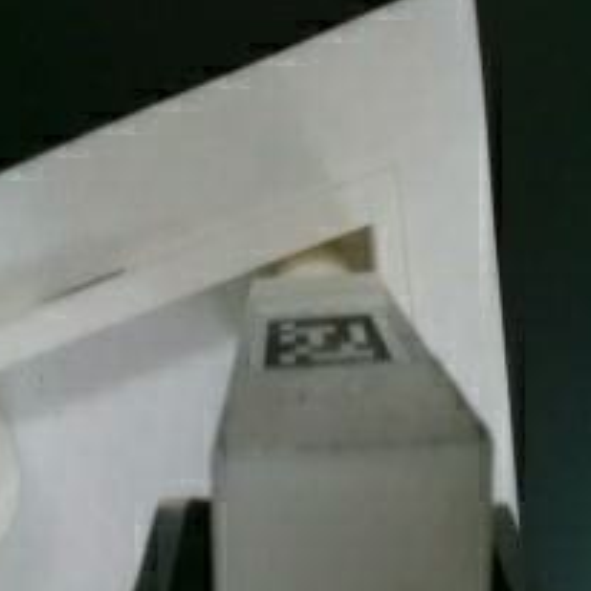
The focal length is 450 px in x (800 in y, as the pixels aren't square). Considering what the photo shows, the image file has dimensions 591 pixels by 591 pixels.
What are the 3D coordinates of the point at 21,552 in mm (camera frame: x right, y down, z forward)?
(-96, 50, 160)

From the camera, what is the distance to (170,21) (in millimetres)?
134

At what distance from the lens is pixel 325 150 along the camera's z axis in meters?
0.107

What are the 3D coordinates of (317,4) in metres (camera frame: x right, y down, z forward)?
(0.006, -0.047, 0.130)

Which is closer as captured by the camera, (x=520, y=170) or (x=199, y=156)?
(x=199, y=156)

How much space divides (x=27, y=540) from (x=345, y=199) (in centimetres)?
13.2

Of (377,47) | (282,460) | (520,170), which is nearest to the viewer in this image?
(282,460)

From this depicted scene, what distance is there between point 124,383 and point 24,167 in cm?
4.9

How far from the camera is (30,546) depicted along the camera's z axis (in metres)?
0.159

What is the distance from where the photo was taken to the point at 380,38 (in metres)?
0.102

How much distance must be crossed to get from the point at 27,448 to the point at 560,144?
0.577ft

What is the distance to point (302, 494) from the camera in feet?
0.190

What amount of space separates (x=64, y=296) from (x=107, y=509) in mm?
55

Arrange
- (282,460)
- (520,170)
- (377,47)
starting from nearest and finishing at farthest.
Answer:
(282,460)
(377,47)
(520,170)

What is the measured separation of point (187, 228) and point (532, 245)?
9.8 cm

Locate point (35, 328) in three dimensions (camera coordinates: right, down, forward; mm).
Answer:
(-67, 5, 119)

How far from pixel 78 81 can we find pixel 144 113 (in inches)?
1.73

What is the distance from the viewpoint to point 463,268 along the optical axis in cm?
10.7

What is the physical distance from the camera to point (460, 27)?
0.101 meters

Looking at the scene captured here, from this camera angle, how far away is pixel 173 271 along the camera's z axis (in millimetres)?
114

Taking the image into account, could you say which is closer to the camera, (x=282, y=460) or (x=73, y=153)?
(x=282, y=460)

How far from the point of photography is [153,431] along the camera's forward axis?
0.149m

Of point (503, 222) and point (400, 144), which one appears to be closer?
point (400, 144)
